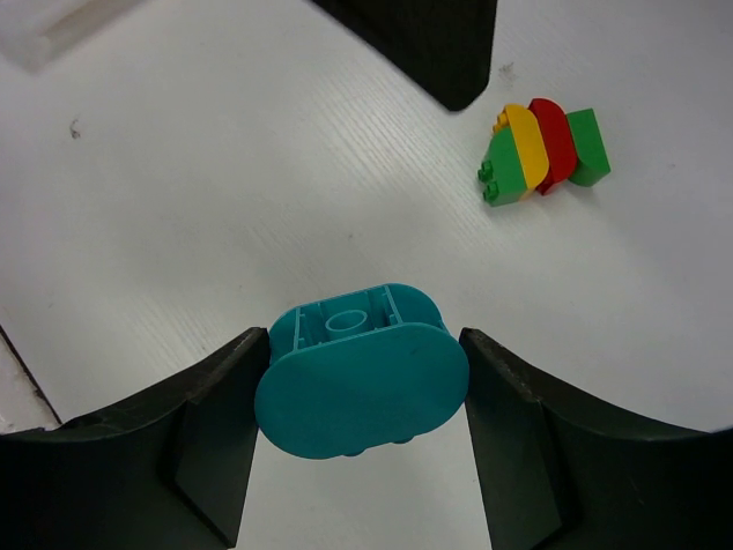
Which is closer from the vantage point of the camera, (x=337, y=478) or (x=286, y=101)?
(x=337, y=478)

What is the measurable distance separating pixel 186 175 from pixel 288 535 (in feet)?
0.93

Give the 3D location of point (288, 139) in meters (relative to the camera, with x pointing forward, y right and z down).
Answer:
(0.359, -0.062, -0.108)

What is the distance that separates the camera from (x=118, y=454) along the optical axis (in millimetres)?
61

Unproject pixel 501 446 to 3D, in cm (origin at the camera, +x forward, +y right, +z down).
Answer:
(10.2, 3.0, 3.8)

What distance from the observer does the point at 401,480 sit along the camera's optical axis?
320 millimetres

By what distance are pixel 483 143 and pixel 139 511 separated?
33.5 centimetres

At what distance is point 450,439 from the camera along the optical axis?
32.1cm

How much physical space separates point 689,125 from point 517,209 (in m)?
0.14

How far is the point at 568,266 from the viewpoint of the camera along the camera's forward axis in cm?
33.1

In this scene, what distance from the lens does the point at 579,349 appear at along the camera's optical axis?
0.32 m

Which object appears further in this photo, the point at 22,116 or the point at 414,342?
the point at 22,116

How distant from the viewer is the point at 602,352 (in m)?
0.32

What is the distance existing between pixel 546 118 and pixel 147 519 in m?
0.33

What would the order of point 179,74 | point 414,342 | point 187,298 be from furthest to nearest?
point 179,74 → point 187,298 → point 414,342

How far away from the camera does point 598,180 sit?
0.33m

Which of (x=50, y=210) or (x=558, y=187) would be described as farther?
(x=50, y=210)

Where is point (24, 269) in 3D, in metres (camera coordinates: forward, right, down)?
(0.362, -0.276, -0.004)

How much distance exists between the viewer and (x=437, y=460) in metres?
0.32

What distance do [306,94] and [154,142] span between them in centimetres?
13.1

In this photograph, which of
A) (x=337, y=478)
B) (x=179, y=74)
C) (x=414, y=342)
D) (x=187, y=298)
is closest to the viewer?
(x=414, y=342)

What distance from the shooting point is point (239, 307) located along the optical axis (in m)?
0.34

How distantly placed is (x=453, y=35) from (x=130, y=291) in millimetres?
330
